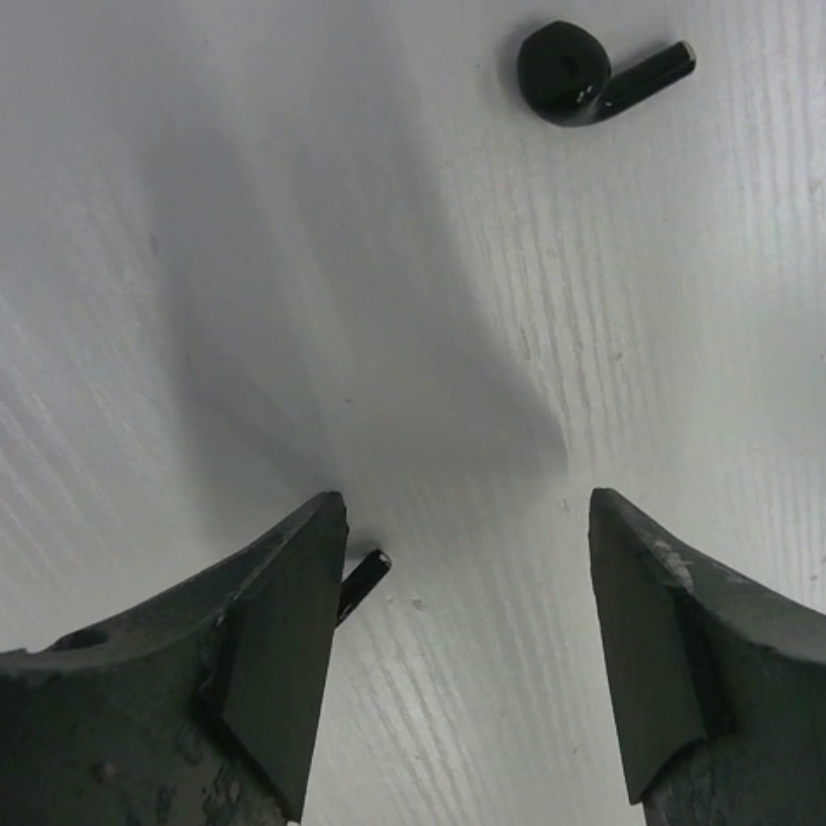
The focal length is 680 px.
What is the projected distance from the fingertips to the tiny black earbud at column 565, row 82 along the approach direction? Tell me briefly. It's 0.036 m.
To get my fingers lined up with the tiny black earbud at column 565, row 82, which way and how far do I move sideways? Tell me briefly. It comes to 0.018 m to the right.
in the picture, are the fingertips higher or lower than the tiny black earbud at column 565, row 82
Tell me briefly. In the picture, the fingertips appear lower than the tiny black earbud at column 565, row 82.
